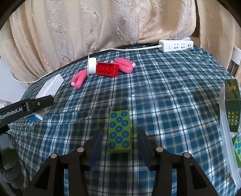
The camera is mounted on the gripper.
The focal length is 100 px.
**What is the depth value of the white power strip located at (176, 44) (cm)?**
28.2 centimeters.

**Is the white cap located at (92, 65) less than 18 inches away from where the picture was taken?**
Yes.

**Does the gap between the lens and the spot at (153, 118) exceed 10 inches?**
No.

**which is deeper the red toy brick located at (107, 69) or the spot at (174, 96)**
The red toy brick located at (107, 69).

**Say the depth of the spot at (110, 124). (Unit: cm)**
12.6 centimeters.

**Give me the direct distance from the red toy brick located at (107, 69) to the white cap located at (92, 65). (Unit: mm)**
44 millimeters.

